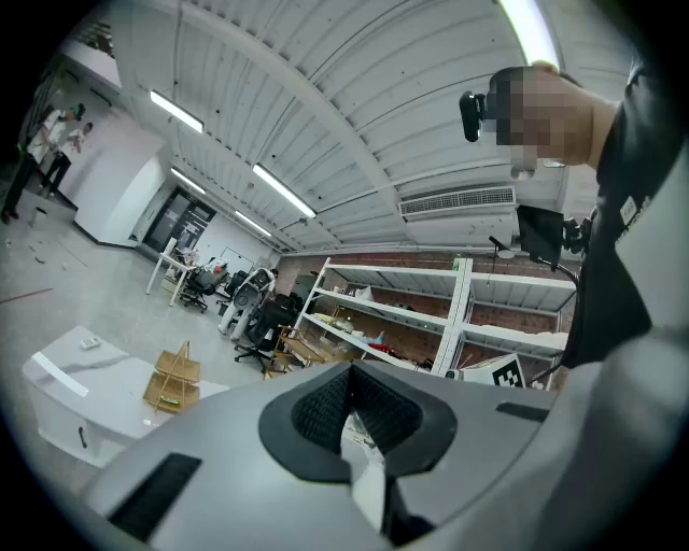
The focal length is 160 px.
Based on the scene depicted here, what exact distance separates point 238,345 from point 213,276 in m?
1.80

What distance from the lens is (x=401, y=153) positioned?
143.8cm

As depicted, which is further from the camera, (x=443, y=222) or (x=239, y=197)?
(x=239, y=197)

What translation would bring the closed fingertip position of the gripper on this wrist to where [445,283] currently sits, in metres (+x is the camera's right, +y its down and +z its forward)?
(0.956, 0.005, 1.354)

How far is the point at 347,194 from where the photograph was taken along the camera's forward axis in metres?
2.36

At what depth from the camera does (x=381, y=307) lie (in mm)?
1538

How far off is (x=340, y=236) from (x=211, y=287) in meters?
3.12

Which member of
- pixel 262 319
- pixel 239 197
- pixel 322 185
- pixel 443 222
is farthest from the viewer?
pixel 239 197

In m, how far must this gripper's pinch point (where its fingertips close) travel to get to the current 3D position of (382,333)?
1.87

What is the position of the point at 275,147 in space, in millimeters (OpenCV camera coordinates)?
(-1066, -1908, 1883)

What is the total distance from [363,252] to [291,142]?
2190 millimetres

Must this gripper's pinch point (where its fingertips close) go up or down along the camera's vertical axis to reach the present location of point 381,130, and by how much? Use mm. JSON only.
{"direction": "up", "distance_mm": 1534}

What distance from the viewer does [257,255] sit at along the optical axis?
16.669 feet

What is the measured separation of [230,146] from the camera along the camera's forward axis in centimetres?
201.3

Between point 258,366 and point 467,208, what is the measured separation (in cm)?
333.9

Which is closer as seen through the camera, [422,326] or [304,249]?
[422,326]

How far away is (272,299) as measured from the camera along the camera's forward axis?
209.0 centimetres

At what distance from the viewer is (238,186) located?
318.3 centimetres

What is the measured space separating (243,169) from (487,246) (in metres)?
4.19

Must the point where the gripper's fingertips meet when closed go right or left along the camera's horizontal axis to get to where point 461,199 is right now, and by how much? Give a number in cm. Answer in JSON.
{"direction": "right", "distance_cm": 113.8}

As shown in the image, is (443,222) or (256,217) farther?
(256,217)

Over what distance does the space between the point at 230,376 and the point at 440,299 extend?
103.69 inches

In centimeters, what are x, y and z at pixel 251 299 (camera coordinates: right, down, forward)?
(-159.4, 36.6, 243.8)

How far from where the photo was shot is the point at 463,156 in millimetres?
1152

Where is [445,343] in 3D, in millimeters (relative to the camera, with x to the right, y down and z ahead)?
(704, 480, 1023)

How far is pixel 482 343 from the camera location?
4.009 ft

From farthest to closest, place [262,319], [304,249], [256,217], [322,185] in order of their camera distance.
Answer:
[304,249] → [256,217] → [322,185] → [262,319]
